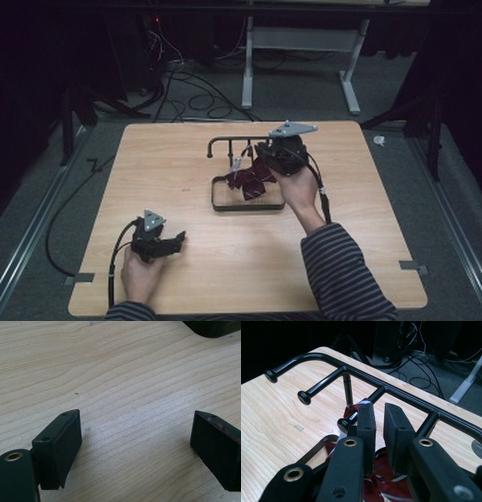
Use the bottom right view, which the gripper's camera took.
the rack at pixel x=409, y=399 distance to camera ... 12 cm
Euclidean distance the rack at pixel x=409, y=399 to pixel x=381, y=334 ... 147 cm
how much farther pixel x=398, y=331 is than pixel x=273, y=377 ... 123 cm
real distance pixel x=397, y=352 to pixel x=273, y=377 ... 161 cm
